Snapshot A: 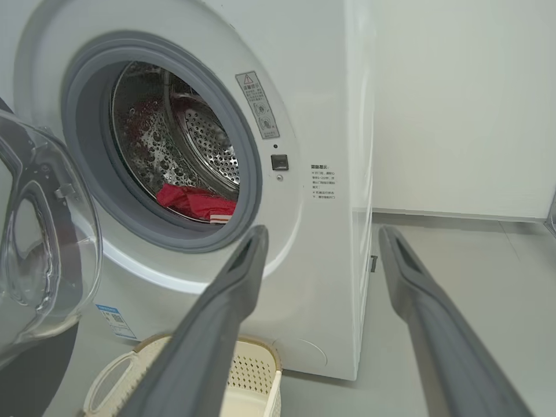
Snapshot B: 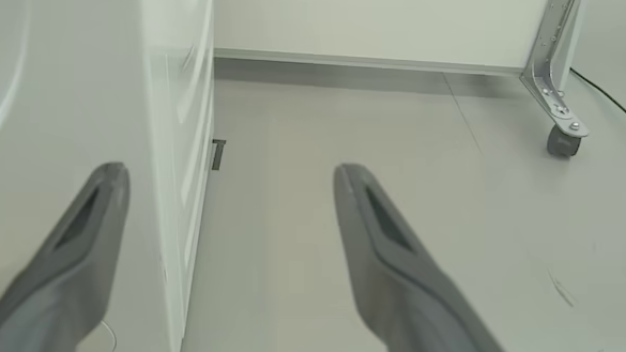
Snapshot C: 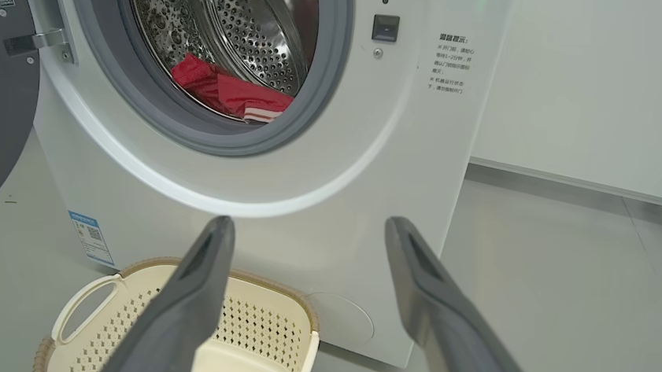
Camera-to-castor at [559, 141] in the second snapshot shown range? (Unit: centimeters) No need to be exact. 91
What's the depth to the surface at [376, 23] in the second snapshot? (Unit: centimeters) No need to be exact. 93
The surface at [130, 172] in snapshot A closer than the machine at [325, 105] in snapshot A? Nope.
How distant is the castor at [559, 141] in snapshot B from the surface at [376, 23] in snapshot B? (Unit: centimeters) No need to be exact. 35
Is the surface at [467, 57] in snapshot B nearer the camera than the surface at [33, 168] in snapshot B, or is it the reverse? surface at [33, 168] in snapshot B
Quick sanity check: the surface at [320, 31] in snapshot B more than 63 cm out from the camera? Yep.
